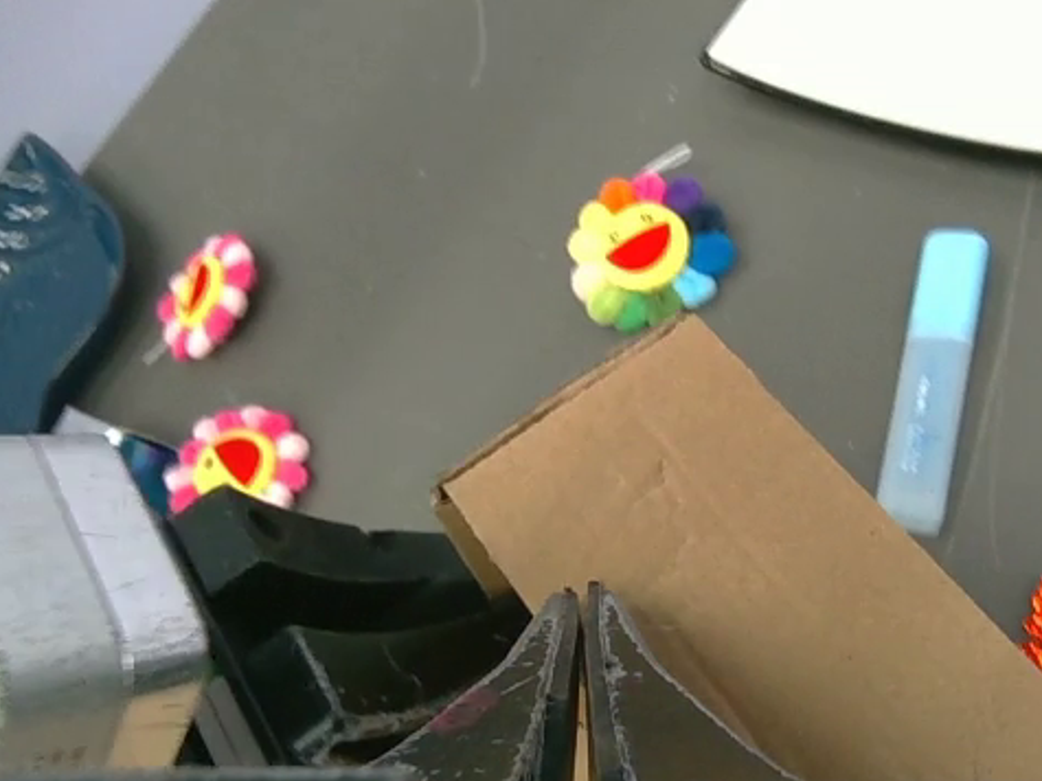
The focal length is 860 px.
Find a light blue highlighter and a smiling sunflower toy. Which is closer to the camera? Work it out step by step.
Light blue highlighter: at (920, 457), depth ≈ 30.7 cm
Smiling sunflower toy: at (652, 248), depth ≈ 36.5 cm
Compare the depths: 30.7 < 36.5
Closer to the camera: light blue highlighter
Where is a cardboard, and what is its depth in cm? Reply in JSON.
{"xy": [661, 479], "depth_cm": 15.5}
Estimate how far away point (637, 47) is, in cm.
42.6
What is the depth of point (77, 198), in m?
0.491
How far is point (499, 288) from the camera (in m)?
0.407
